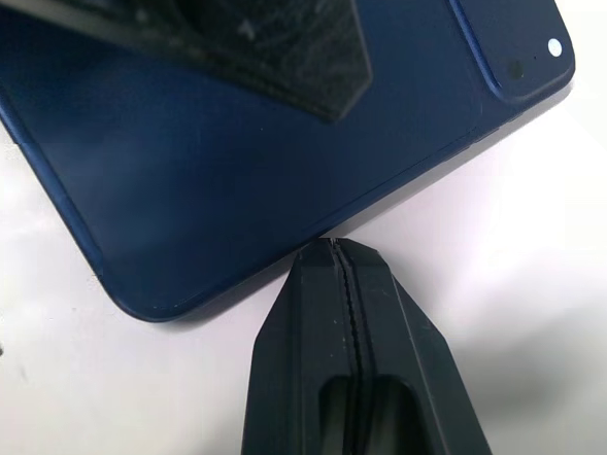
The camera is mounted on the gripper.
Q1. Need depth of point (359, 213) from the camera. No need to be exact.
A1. about 0.10 meters

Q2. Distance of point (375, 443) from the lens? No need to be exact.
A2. about 0.06 meters

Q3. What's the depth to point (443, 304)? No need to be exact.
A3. about 0.10 meters

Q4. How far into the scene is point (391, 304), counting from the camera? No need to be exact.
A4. about 0.07 meters

